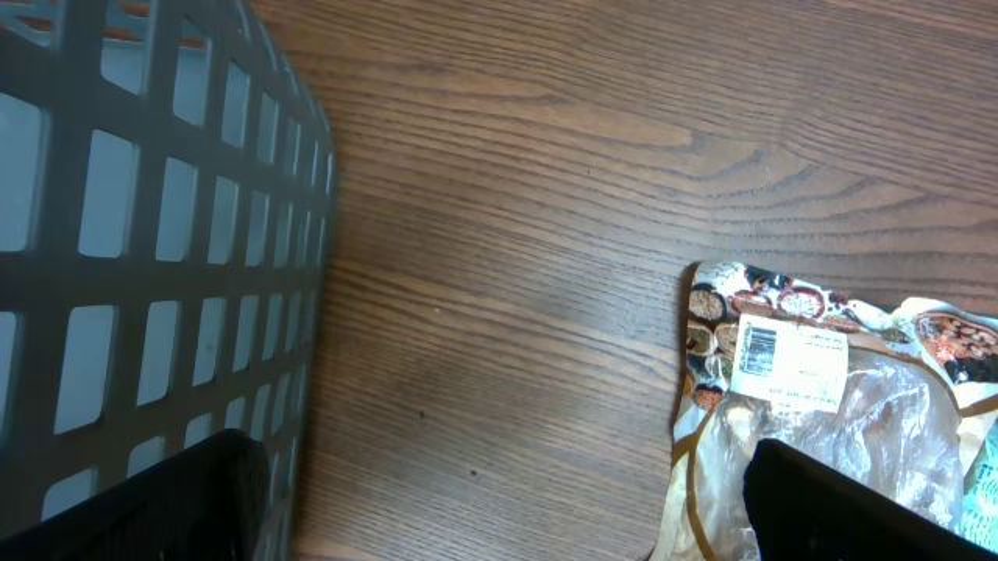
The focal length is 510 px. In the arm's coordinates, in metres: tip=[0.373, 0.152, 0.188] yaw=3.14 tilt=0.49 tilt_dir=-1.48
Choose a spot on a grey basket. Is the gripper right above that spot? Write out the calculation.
Grey basket: at (167, 162)
Going straight down, the gripper lands at: (517, 352)
Error right in the picture: about -0.084 m
Error up in the picture: about 0.064 m
Picture right, in the arm's axes = (cos(yaw), sin(yaw)) = (cos(3.14), sin(3.14)) = (-1.000, 0.002)
Picture up, in the arm's axes = (-sin(yaw), cos(yaw)) = (-0.002, -1.000)
Move = error right * picture right + error up * picture up = -0.084 * (-1.000, 0.002) + 0.064 * (-0.002, -1.000) = (0.084, -0.064) m
Target = tip + move = (0.373, 0.152) + (0.084, -0.064) = (0.457, 0.088) m
Distance to move = sqrt(0.084^2 + (-0.064)^2) = 0.106 m
Lined up (within 0.02 m)? 0.106 >= 0.02, so no
